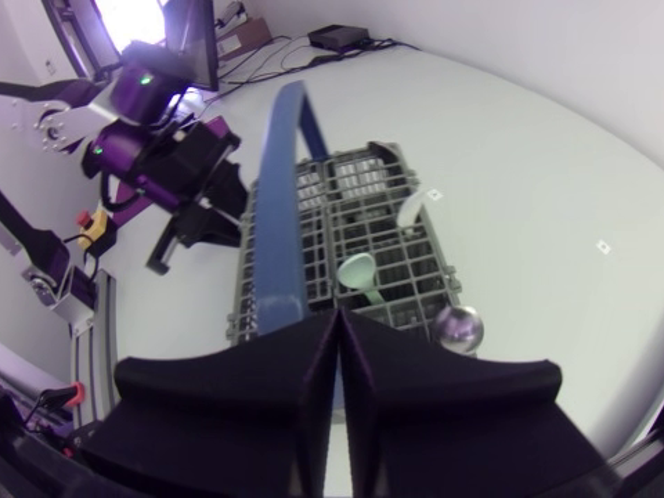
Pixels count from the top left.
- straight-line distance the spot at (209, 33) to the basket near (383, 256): 82 centimeters
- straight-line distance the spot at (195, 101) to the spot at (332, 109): 63 centimeters
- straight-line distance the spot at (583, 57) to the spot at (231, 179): 60 centimeters
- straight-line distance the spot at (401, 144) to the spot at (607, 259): 35 centimeters
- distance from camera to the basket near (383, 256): 21 centimeters
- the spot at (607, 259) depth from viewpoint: 26 centimeters
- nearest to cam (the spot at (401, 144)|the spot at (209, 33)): the spot at (401, 144)
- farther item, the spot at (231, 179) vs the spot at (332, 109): the spot at (332, 109)
